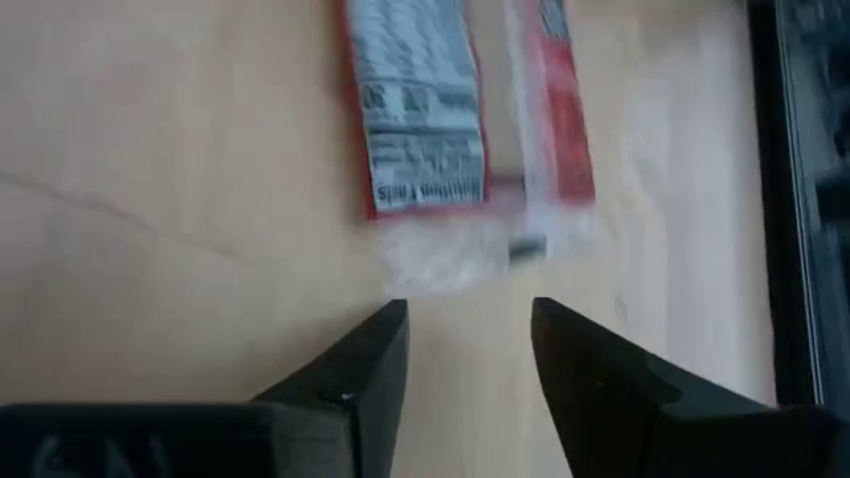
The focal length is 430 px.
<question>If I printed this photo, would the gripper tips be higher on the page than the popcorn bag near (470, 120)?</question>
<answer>no</answer>
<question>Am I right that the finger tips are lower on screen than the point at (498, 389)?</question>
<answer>no</answer>
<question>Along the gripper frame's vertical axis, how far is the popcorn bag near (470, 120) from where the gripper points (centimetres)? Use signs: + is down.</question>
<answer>-4.4</answer>
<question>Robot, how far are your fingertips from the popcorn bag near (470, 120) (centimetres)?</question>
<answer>5.8</answer>
